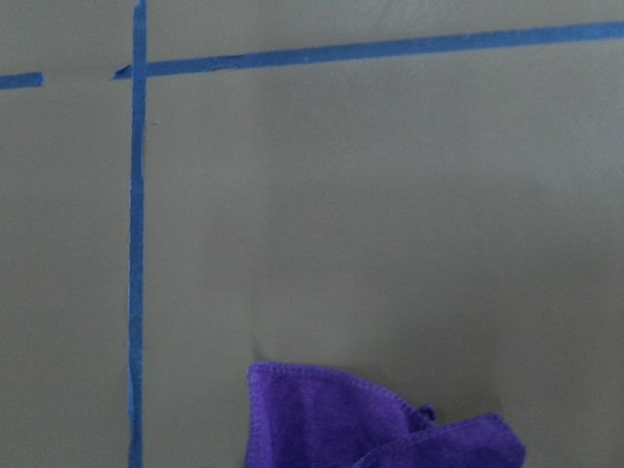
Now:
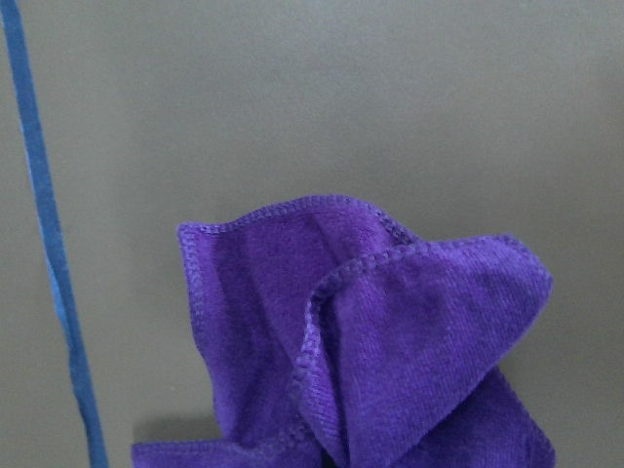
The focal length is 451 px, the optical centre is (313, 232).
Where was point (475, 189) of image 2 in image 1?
[453, 393]
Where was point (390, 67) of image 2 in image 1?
[406, 285]
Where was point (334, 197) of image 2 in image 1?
[345, 375]
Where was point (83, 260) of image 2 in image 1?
[153, 374]
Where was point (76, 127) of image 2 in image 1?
[168, 275]
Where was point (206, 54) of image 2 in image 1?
[272, 243]
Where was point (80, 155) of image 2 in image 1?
[166, 296]
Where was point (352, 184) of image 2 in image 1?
[360, 366]
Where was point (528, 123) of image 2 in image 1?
[504, 352]
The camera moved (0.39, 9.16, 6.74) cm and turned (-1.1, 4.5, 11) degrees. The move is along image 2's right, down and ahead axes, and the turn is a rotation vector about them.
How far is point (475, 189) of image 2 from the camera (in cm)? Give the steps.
Same point in image 1: (453, 393)
Lens distortion: small
Corrected for the turn = (453, 393) rotated by (1.1, -4.5, -11) degrees = (441, 354)
Parallax in y = 354 − 189 = 165 px
Pixels from centre = 354 − 232 = 122 px
Depth = (focal length × move down − pixels from centre × move ahead) ÷ parallax = (451 × 9.16 − 122 × 6.74) ÷ 165 = (4131.16 − 822.28) ÷ 165 = 3308.88 ÷ 165 = 20.1 cm
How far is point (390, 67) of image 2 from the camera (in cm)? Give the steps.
Same point in image 1: (406, 285)
Lens distortion: small
Corrected for the turn = (406, 285) rotated by (1.1, -4.5, -11) degrees = (377, 261)
Parallax in y = 261 − 67 = 194 px
Pixels from centre = 261 − 232 = 29 px
Depth = (focal length × move down − pixels from centre × move ahead) ÷ parallax = (451 × 9.16 − 29 × 6.74) ÷ 194 = (4131.16 − 195.46) ÷ 194 = 3935.7 ÷ 194 = 20.3 cm
